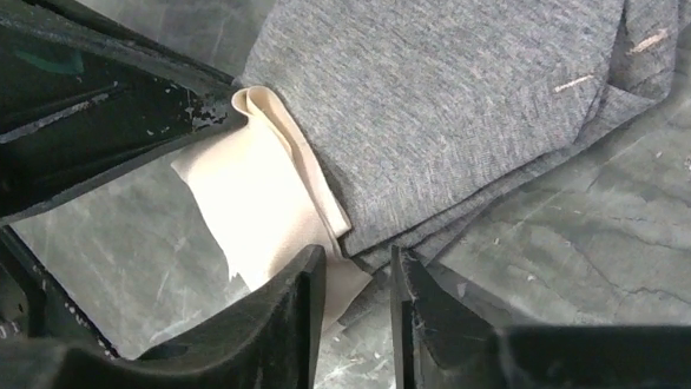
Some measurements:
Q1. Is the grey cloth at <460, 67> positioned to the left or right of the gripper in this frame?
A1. Right.

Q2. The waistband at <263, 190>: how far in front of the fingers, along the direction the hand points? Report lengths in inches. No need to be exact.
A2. 1 in.

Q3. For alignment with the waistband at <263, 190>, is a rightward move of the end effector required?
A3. No.

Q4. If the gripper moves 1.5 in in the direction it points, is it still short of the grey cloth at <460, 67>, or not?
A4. No.

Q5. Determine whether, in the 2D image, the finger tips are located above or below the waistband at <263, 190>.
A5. Below.

